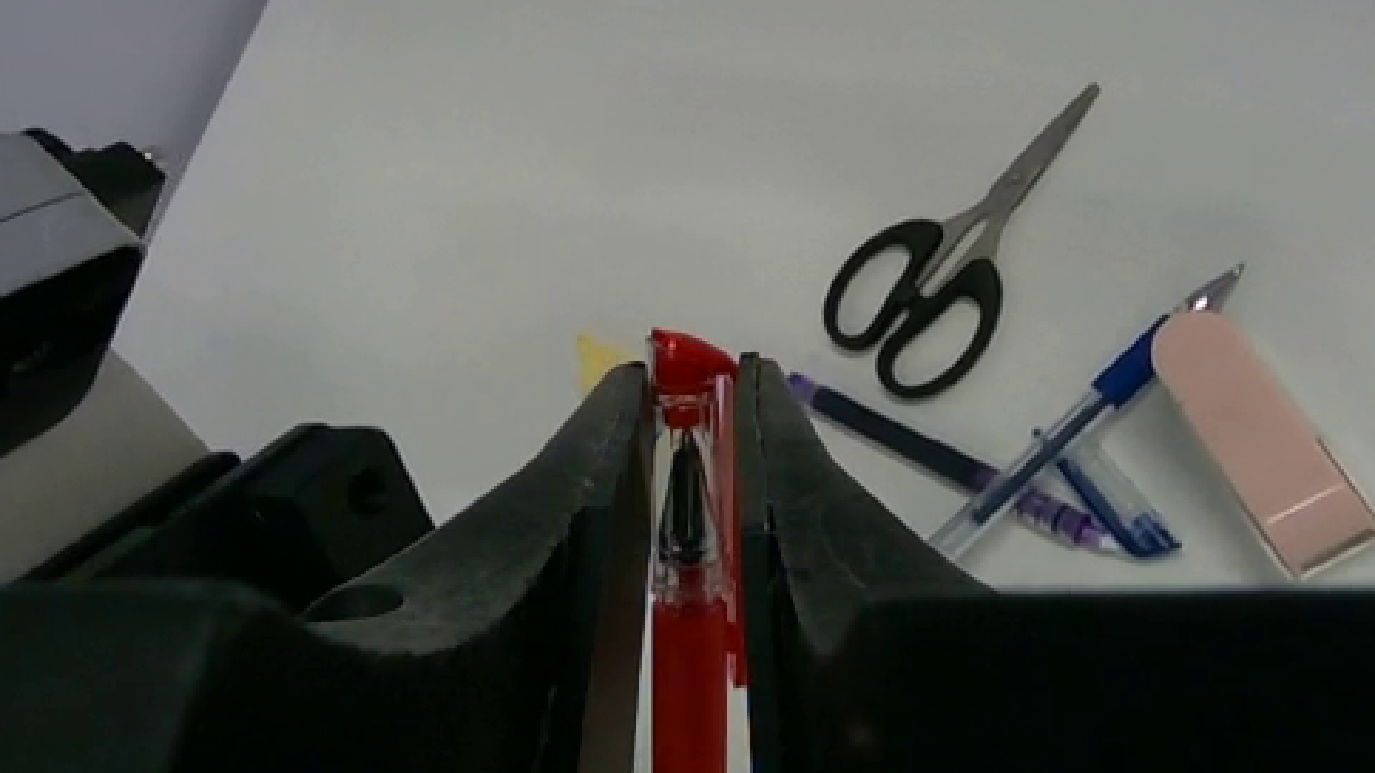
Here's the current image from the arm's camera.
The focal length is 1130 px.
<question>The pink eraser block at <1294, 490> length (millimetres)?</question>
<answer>65 mm.</answer>
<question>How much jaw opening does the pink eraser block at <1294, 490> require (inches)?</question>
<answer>0.9 in.</answer>
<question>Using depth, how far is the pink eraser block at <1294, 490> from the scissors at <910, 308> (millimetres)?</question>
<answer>133 mm.</answer>
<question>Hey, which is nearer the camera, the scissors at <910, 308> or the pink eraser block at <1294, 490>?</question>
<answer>The pink eraser block.</answer>
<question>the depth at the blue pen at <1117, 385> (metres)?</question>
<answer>0.308 m.</answer>
